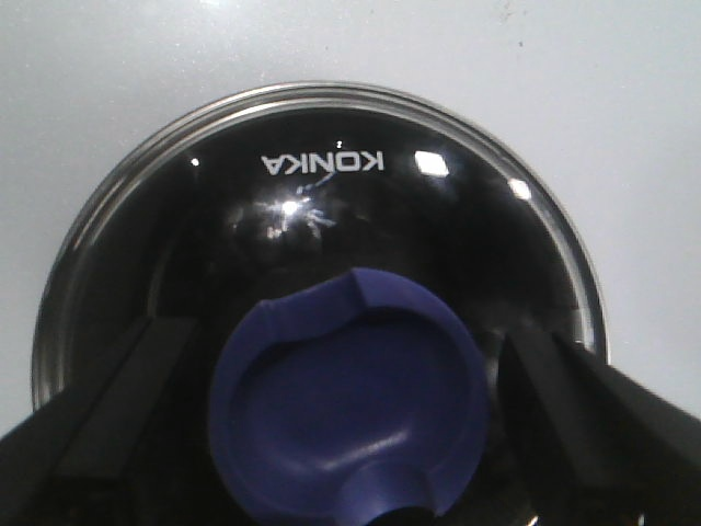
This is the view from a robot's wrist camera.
**How far away from the viewer does the surface at x=421, y=70 sit? Use meters. Just the number.**
0.261

**For this image, determine the depth of the surface at x=206, y=72. Use meters. Just the number.**
0.250

**Looking at this photo, what's the depth of the surface at x=448, y=34? Use meters. Just the number.**
0.263

